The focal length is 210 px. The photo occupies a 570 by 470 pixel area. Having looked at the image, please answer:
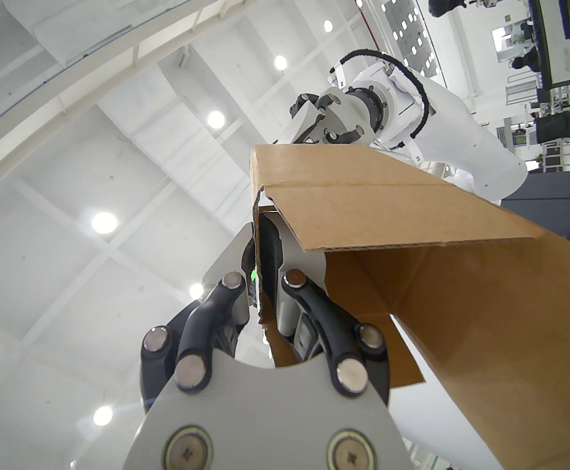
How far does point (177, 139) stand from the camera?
336.7 cm

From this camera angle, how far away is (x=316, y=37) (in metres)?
5.27

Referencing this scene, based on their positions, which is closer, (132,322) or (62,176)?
(62,176)

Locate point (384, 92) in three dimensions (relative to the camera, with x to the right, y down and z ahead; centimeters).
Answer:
(13.7, -17.2, 25.6)

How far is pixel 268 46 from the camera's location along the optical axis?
4.61 meters

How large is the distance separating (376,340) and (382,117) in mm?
275

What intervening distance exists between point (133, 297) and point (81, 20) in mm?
3986

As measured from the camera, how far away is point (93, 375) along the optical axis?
123.18 inches

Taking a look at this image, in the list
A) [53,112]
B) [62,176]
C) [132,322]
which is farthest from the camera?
[132,322]

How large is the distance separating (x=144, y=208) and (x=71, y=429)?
3.69m

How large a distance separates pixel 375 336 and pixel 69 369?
471.9cm

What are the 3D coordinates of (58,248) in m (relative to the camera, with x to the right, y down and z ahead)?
(-3.013, 0.259, 2.852)

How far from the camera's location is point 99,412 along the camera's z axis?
316.5cm

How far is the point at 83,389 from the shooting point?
307.4 cm

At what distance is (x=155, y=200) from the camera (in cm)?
338.5

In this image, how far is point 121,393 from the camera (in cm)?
331.9

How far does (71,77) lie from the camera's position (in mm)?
2413

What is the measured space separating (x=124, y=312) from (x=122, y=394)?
1430 millimetres

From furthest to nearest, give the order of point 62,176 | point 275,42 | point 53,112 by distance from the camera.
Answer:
1. point 275,42
2. point 62,176
3. point 53,112

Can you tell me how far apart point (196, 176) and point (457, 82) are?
878.5 centimetres

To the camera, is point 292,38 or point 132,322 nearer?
point 132,322

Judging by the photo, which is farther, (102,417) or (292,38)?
(292,38)

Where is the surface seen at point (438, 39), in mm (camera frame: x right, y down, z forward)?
(5031, -5844, 5853)
